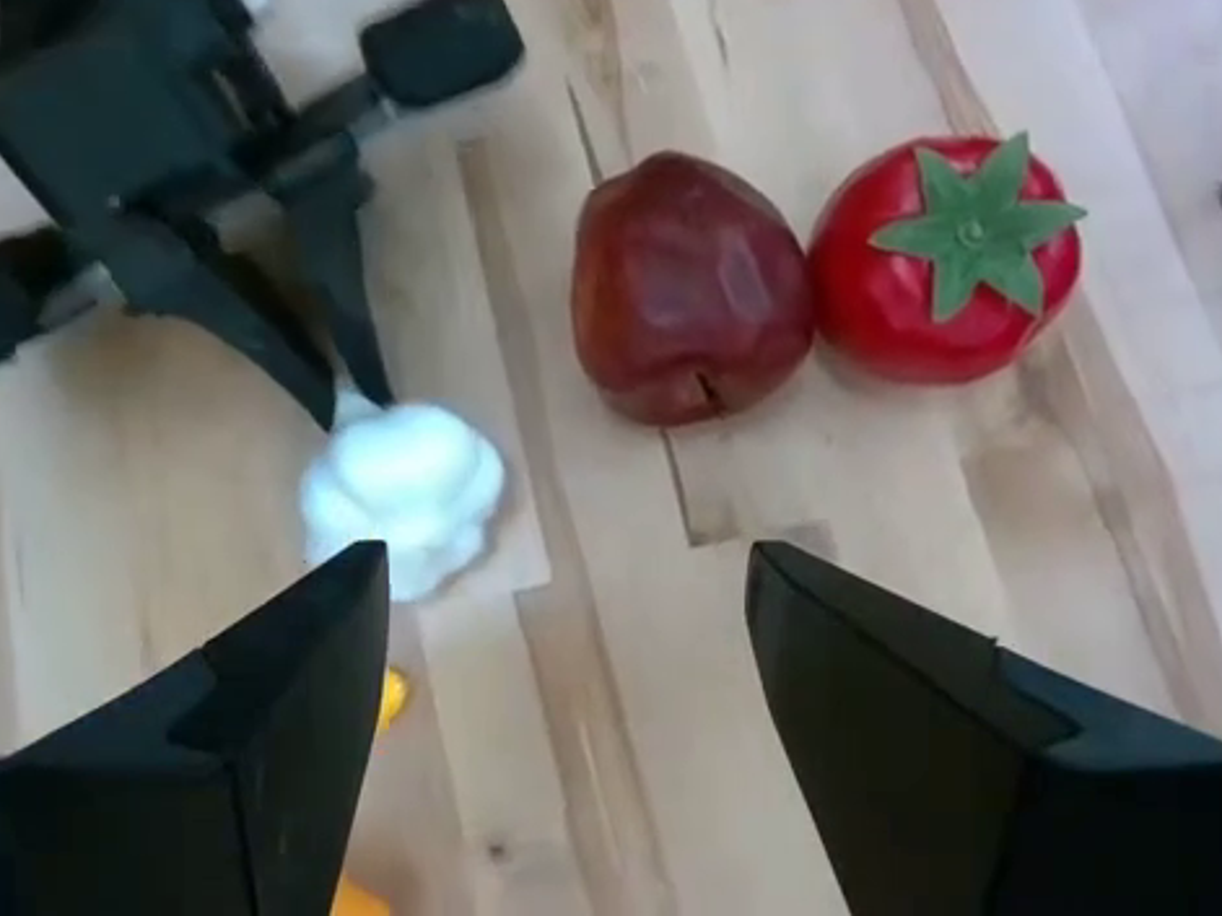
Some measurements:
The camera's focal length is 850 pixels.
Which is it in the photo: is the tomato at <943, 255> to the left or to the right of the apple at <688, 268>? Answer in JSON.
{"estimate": "right"}

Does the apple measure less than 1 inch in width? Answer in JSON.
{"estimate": false}

